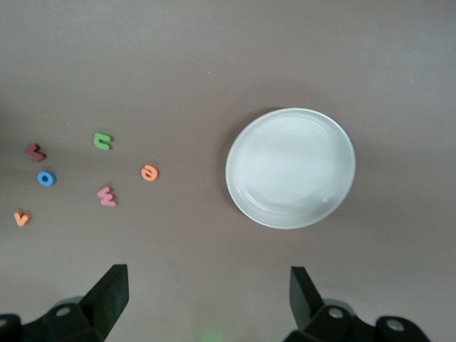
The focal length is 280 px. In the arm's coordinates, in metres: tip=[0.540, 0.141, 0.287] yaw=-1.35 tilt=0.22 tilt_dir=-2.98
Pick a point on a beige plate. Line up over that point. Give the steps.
Beige plate: at (291, 167)
Where the gripper would land: (222, 149)
Error right in the image ≈ 0.111 m
Error up in the image ≈ -0.031 m
Image right, in the arm's axes = (cos(yaw), sin(yaw)) = (cos(-1.35), sin(-1.35)) = (0.219, -0.976)
Image up, in the arm's axes = (-sin(yaw), cos(yaw)) = (0.976, 0.219)
Move = error right × image right + error up × image up = 0.111 × (0.219, -0.976) + (-0.031) × (0.976, 0.219) = (-0.006, -0.115) m
Target = tip + move = (0.540, 0.141) + (-0.006, -0.115) = (0.534, 0.026) m
Distance to move = √((-0.006)² + (-0.115)²) = 0.115 m
Lined up already (within 0.02 m)? 0.115 ≥ 0.02, so no
